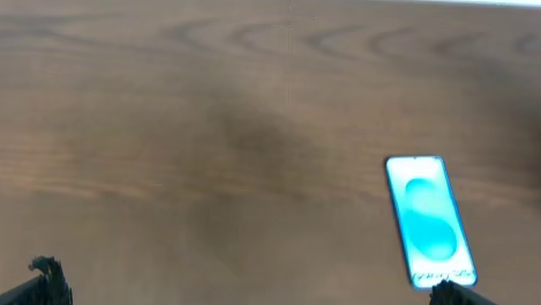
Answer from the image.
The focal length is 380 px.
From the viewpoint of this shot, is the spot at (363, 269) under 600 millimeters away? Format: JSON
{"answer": true}
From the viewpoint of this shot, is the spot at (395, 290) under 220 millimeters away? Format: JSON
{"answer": false}
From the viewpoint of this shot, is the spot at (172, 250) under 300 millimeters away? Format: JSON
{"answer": false}
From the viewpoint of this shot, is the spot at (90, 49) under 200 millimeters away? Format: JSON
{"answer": false}
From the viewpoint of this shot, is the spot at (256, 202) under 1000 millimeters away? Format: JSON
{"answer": true}
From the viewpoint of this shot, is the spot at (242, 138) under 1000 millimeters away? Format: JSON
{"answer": true}
